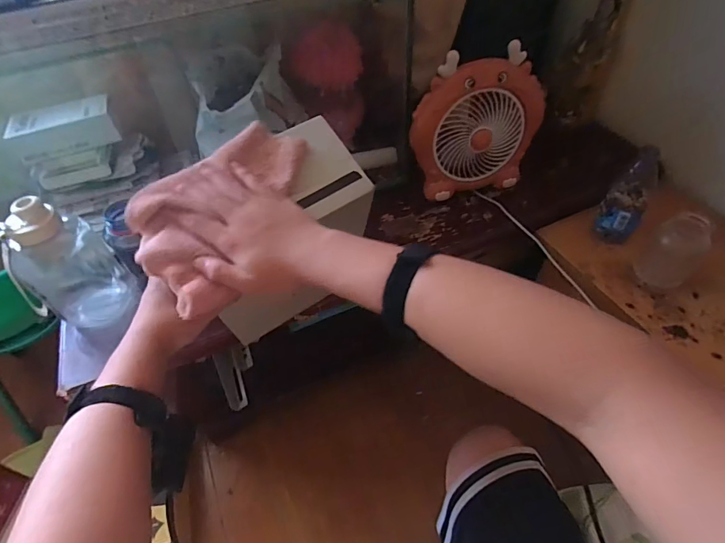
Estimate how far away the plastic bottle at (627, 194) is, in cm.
77.5
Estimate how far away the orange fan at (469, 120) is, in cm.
78.3
